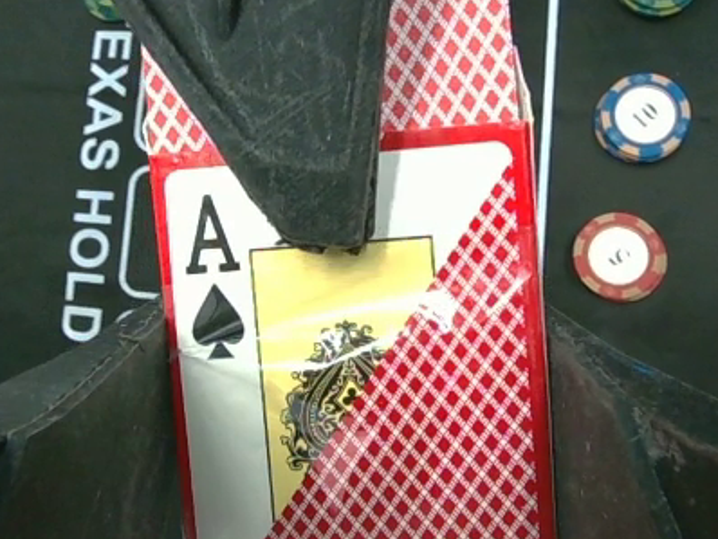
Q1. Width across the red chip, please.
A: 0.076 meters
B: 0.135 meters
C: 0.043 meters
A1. C

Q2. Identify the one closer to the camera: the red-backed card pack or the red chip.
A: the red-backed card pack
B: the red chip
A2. A

